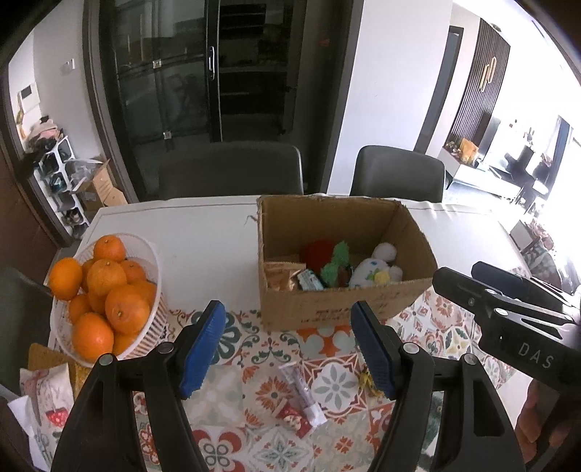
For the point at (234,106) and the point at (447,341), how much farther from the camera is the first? Approximately 176.4 cm
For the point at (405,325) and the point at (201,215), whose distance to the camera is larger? The point at (201,215)
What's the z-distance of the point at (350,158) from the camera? Approximately 137.6 cm
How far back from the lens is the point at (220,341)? Approximately 31.8 cm
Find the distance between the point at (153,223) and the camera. Approximately 46.3 cm
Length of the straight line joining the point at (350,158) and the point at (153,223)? Approximately 129.3 cm
